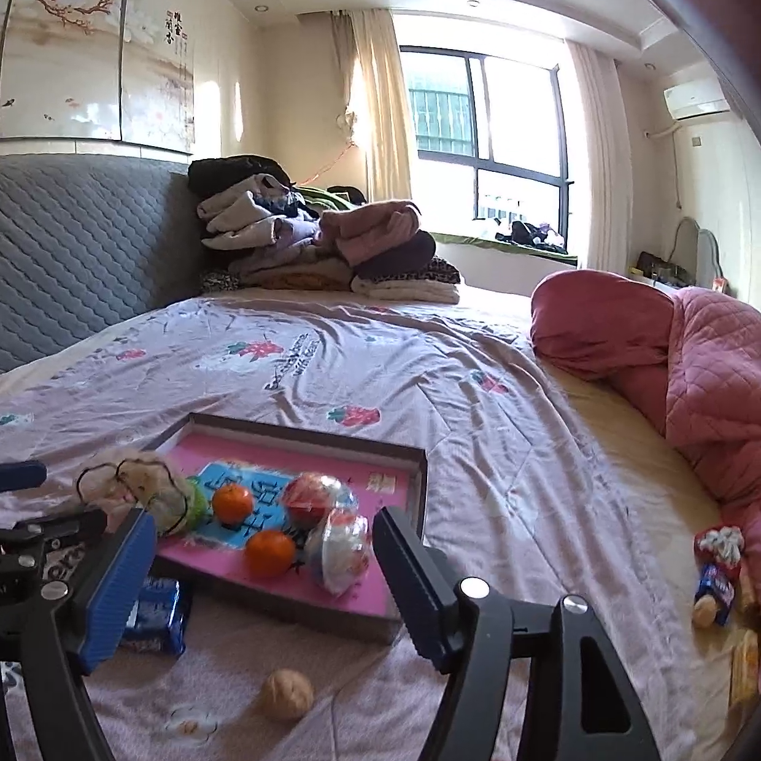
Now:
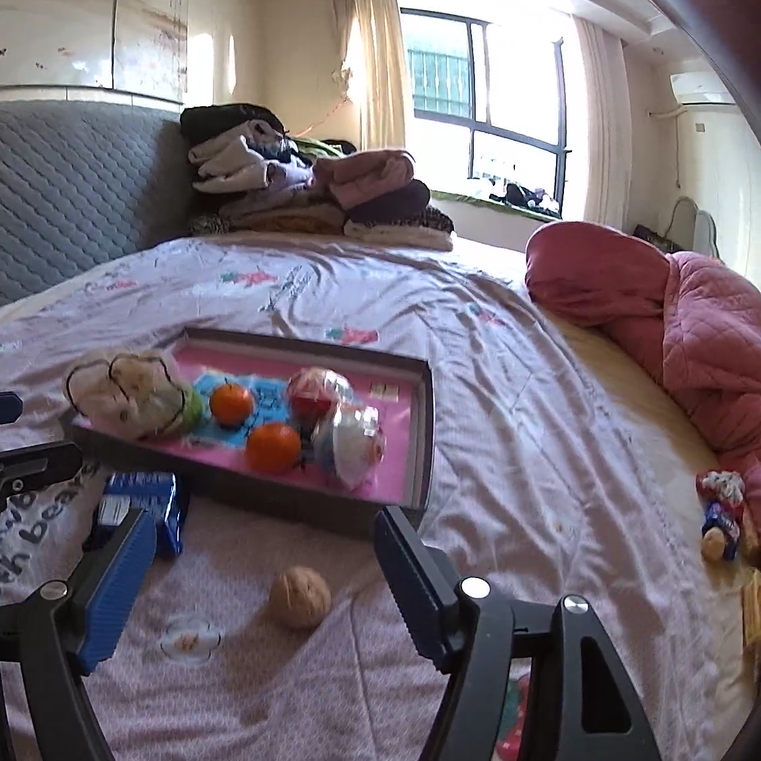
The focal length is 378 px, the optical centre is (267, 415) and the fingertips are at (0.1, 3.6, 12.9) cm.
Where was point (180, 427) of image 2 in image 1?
[184, 528]
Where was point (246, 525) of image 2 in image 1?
[244, 627]
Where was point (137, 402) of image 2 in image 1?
[143, 503]
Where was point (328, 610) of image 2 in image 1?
[310, 706]
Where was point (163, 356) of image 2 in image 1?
[167, 460]
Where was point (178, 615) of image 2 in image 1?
[181, 704]
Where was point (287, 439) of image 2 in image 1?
[281, 547]
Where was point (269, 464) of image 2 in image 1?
[264, 572]
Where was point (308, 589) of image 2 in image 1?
[292, 692]
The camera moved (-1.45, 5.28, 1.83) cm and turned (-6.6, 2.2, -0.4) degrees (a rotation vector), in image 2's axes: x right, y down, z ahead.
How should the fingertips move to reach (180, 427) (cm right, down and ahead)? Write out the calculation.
Same point in image 1: (184, 528)
Lens distortion: too large to triangulate
Depth ≈ 31.3 cm
Right of the camera = (x − centre x) × depth / focal length = (180 − 267) × 31.3 / 378 = -7.2 cm
Down from the camera = (y − centre y) × depth / focal length = (427 − 415) × 31.3 / 378 = 1.0 cm
Offset = (right, down, depth) − fingertips = (-7.2, 1.0, 31.3) − (0.1, 3.6, 12.9) = (-7.3, -2.6, 18.4) cm
Between the fingers? no
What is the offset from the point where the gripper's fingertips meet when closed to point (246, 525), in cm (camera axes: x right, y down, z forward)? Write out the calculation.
Same point in image 1: (244, 627)
Lens distortion: too large to triangulate
Depth ≈ 24.4 cm
Right of the camera ≈ -1.4 cm
Down from the camera ≈ 7.4 cm
Offset = (right, down, depth) − fingertips = (-1.4, 7.4, 24.4) − (0.1, 3.6, 12.9) = (-1.5, 3.8, 11.5) cm
Between the fingers? no
